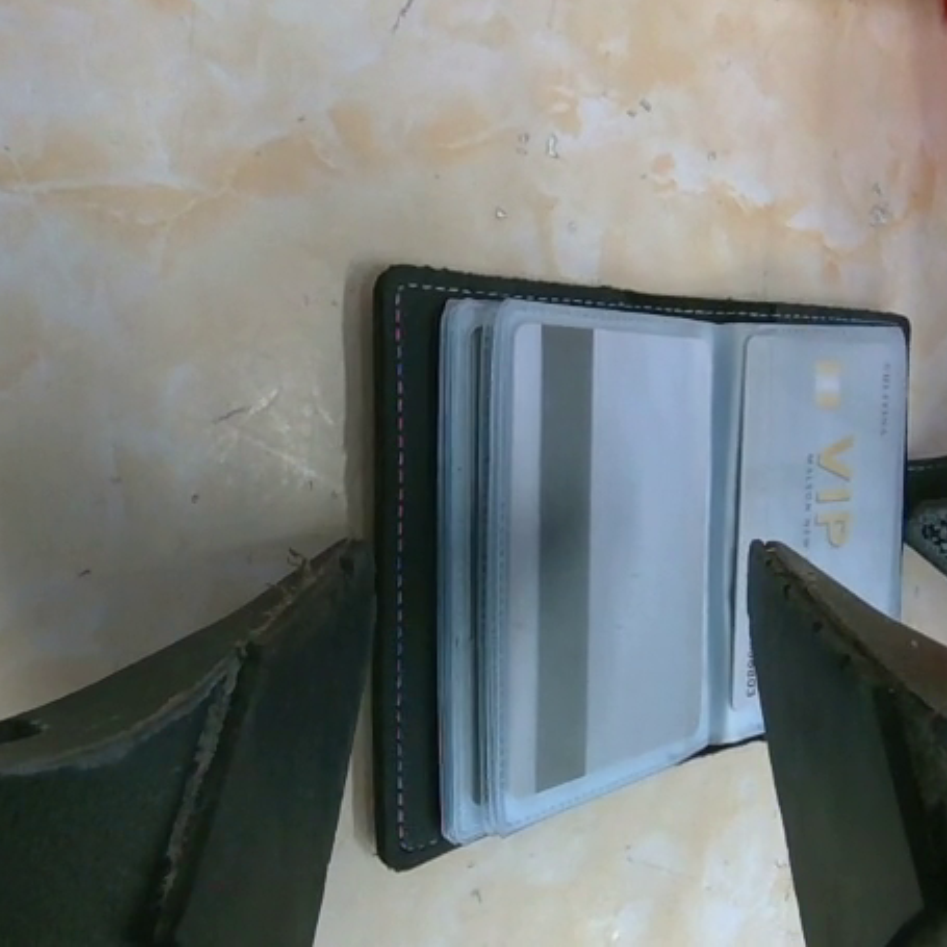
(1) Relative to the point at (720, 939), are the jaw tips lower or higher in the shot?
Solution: higher
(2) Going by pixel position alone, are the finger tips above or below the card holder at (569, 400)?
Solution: below
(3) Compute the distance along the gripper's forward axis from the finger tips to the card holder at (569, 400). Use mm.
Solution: 31 millimetres
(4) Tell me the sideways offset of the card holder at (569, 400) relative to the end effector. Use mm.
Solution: right by 2 millimetres
